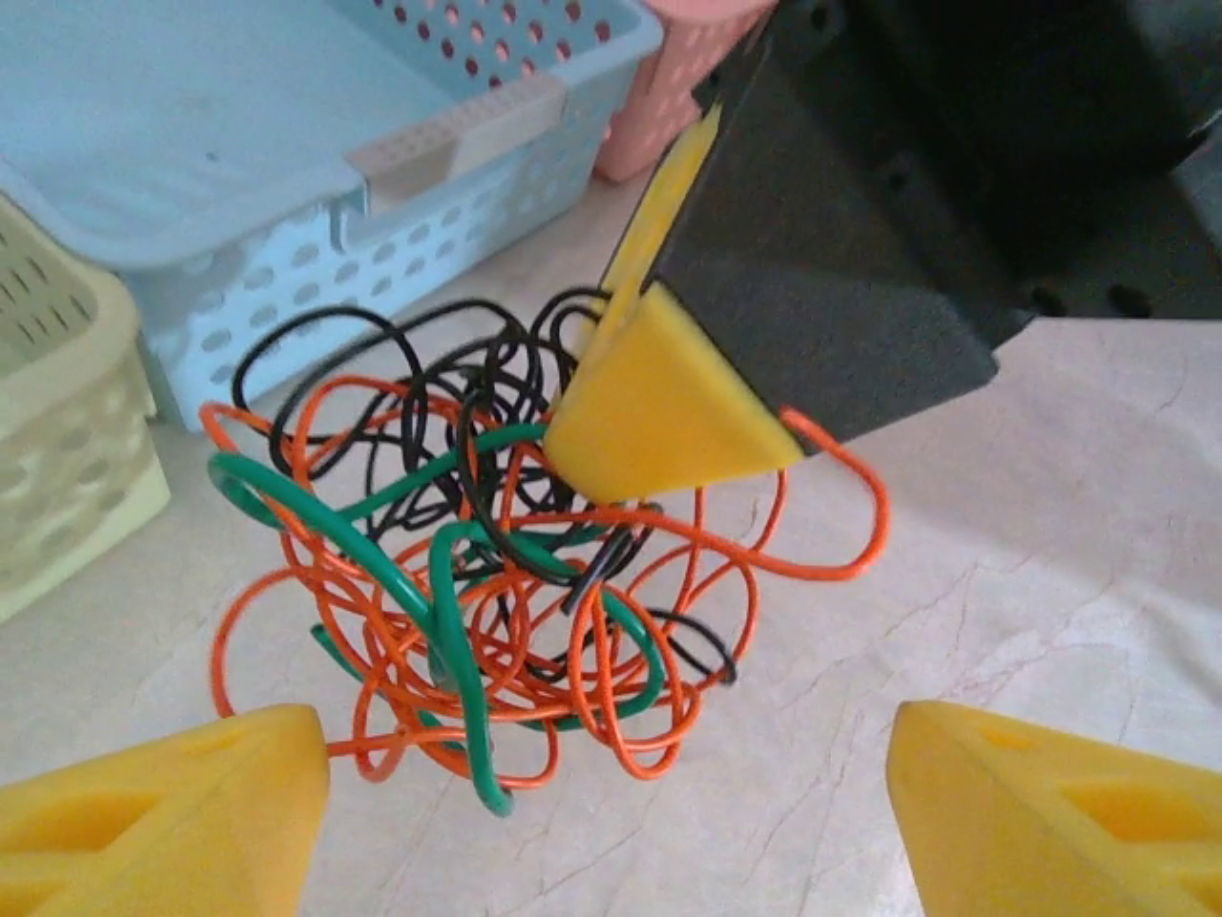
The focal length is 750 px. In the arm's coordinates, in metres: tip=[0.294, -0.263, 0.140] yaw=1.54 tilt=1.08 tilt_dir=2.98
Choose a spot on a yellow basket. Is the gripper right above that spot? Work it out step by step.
Yellow basket: at (83, 482)
Spot straight below the gripper: (489, 866)
Error right in the image ≈ -0.107 m
Error up in the image ≈ 0.074 m
Image right, in the arm's axes = (cos(yaw), sin(yaw)) = (cos(1.54), sin(1.54)) = (0.031, 1.000)
Image up, in the arm's axes = (-sin(yaw), cos(yaw)) = (-1.000, 0.031)
Move = error right × image right + error up × image up = -0.107 × (0.031, 1.000) + 0.074 × (-1.000, 0.031) = (-0.077, -0.105) m
New position = tip + move = (0.294, -0.263) + (-0.077, -0.105) = (0.217, -0.368) m
Length of the move = √((-0.077)² + (-0.105)²) = 0.130 m
Lined up (within 0.02 m)? 0.130 ≥ 0.02, so no
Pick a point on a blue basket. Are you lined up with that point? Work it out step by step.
Blue basket: at (264, 161)
Spot straight below the gripper: (489, 866)
Error right in the image ≈ -0.109 m
Error up in the image ≈ 0.241 m
Image right, in the arm's axes = (cos(yaw), sin(yaw)) = (cos(1.54), sin(1.54)) = (0.031, 1.000)
Image up, in the arm's axes = (-sin(yaw), cos(yaw)) = (-1.000, 0.031)
Move = error right × image right + error up × image up = -0.109 × (0.031, 1.000) + 0.241 × (-1.000, 0.031) = (-0.244, -0.102) m
New position = tip + move = (0.294, -0.263) + (-0.244, -0.102) = (0.050, -0.365) m
Length of the move = √((-0.244)² + (-0.102)²) = 0.264 m
Lined up (within 0.02 m)? 0.264 ≥ 0.02, so no
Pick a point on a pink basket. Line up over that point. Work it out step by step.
Pink basket: at (701, 27)
Spot straight below the gripper: (489, 866)
Error right in the image ≈ 0.047 m
Error up in the image ≈ 0.268 m
Image right, in the arm's axes = (cos(yaw), sin(yaw)) = (cos(1.54), sin(1.54)) = (0.031, 1.000)
Image up, in the arm's axes = (-sin(yaw), cos(yaw)) = (-1.000, 0.031)
Move = error right × image right + error up × image up = 0.047 × (0.031, 1.000) + 0.268 × (-1.000, 0.031) = (-0.267, 0.055) m
New position = tip + move = (0.294, -0.263) + (-0.267, 0.055) = (0.027, -0.208) m
Length of the move = √((-0.267)² + 0.055²) = 0.273 m
Lined up already (within 0.02 m)? 0.273 ≥ 0.02, so no
